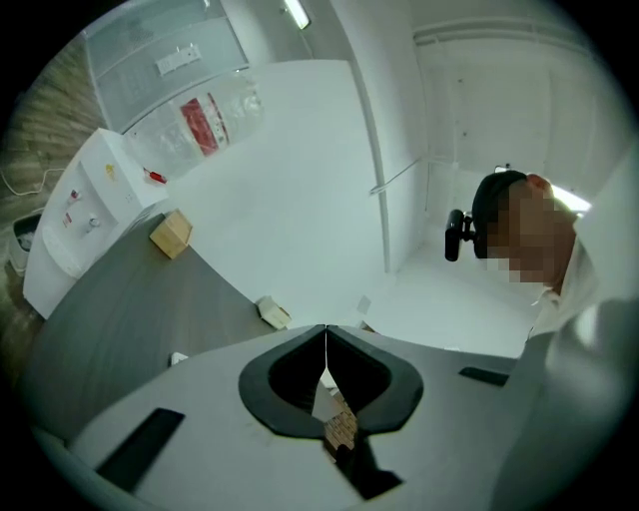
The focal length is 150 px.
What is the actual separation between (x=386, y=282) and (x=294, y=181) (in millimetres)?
1874

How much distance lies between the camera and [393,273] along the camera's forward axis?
211.5 centimetres

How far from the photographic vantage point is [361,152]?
95.7 cm

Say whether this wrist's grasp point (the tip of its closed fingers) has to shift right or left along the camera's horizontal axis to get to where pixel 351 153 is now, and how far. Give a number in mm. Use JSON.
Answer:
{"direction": "right", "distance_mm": 201}

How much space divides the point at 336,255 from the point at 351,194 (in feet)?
1.624

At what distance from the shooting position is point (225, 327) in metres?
0.463

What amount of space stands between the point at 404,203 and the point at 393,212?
243 mm

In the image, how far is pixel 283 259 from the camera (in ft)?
3.124

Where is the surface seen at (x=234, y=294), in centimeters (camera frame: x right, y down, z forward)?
(-48.4, 23.5, 75.1)

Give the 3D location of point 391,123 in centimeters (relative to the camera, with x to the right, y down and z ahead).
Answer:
(59.6, -110.1, 97.5)

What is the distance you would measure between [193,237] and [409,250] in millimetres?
2480

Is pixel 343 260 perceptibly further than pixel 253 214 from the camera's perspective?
Yes

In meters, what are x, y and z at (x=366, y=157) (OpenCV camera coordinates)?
(0.342, -0.723, 1.003)

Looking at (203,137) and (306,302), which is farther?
(306,302)

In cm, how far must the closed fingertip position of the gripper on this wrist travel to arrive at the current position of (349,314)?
190.7

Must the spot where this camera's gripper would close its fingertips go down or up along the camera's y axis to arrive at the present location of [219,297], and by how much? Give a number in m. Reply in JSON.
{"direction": "down", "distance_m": 0.147}

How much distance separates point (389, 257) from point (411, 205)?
2.340 feet

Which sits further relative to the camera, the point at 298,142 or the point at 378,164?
the point at 378,164

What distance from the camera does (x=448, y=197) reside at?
65.72 inches

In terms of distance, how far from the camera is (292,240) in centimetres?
93.3

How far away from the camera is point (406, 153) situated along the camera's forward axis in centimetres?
124.0

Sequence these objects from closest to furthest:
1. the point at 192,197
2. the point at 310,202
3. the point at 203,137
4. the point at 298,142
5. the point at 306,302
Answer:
the point at 203,137
the point at 192,197
the point at 298,142
the point at 310,202
the point at 306,302

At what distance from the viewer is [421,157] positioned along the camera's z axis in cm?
143.2

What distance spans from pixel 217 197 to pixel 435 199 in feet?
8.358

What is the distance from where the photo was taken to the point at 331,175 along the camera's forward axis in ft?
2.973

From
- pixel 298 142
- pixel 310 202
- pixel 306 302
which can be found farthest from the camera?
pixel 306 302

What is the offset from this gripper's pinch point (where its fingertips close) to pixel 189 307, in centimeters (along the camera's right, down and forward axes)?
(-40.8, 11.4, 24.4)
